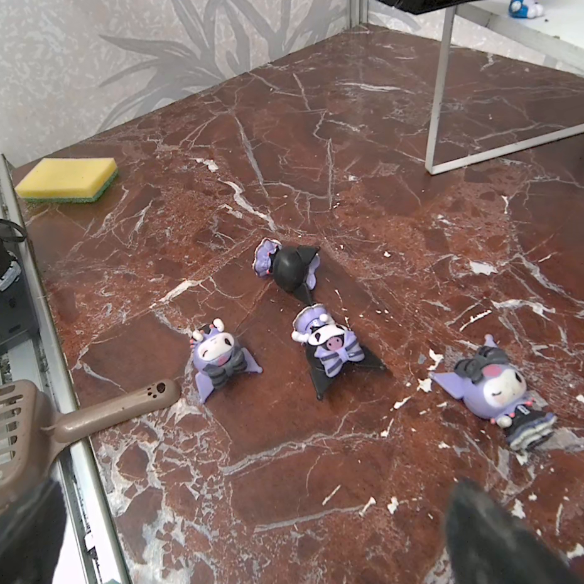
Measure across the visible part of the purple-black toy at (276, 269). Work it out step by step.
True size ≈ 5.6 cm
Edges: (252, 265), (315, 276)
Size in the image = sqrt((315 - 252)^2 + (276 - 265)^2) = 64 px
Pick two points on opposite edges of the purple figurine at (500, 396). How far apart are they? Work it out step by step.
True size ≈ 3.4 cm
Edges: (478, 415), (523, 379)
Size in the image = sqrt((523 - 478)^2 + (415 - 379)^2) = 58 px
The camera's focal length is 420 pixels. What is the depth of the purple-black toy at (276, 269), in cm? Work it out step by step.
Depth = focal length * true size / size in the image = 420 * 5.6 / 64 = 36.8 cm
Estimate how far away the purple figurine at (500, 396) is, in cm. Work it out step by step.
Depth = focal length * true size / size in the image = 420 * 3.4 / 58 = 24.6 cm
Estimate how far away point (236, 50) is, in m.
0.80
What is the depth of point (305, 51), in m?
0.79
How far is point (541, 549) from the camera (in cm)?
7.0
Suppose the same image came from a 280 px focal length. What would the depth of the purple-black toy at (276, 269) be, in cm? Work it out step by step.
Depth = focal length * true size / size in the image = 280 * 5.6 / 64 = 24.5 cm
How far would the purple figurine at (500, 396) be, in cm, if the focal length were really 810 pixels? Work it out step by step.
Depth = focal length * true size / size in the image = 810 * 3.4 / 58 = 47.5 cm
